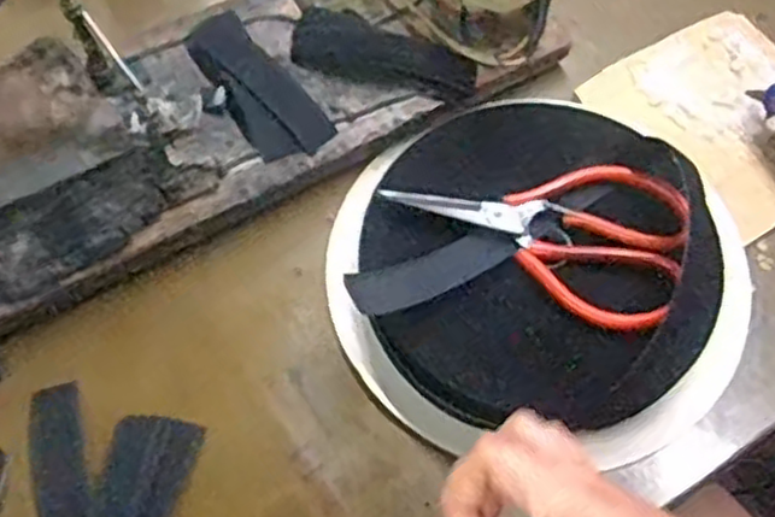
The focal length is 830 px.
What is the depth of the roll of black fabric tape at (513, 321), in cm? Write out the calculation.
Opposite edges: (324, 285), (753, 285)
Actual size ≈ 25.1 cm
Size in the image = 753 - 324 = 429 px
Distance = focal length · actual size / size in the image = 830 · 25.1 / 429 = 48.6 cm
